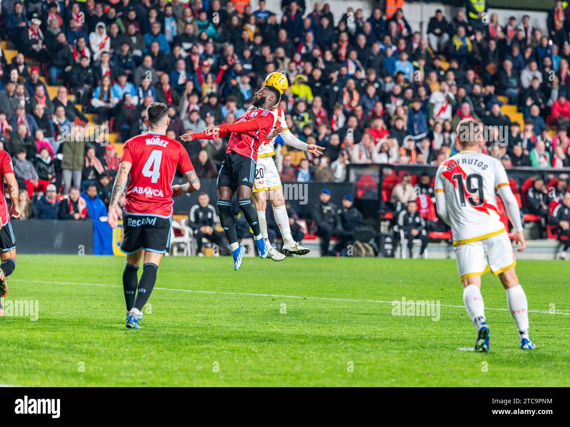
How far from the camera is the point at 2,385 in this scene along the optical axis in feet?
19.4

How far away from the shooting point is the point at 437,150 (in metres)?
26.7

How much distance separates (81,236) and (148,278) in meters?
14.1

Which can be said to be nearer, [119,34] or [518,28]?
[119,34]

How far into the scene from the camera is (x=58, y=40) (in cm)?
2416

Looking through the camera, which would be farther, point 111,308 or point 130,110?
point 130,110

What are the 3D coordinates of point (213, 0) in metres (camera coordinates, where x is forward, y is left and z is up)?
(27.61, 2.19, 6.57)

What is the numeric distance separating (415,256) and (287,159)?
4.71 meters

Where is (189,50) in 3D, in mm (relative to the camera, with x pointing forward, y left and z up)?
(25902, 2751, 4719)

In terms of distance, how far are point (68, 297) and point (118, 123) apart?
1201cm

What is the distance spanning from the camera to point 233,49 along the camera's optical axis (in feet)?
87.0

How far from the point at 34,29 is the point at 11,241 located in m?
15.2

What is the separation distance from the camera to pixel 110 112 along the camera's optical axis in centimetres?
2409

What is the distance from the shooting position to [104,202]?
22.5 meters

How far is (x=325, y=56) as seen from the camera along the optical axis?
27814 mm

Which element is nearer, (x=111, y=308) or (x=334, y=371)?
(x=334, y=371)

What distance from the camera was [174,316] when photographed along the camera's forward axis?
1025 centimetres

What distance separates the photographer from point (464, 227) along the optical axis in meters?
7.91

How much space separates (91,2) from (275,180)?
14.4m

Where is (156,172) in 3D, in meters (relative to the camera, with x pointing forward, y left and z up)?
(8.83, 1.26, 0.40)

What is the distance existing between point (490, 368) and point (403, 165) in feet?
60.5
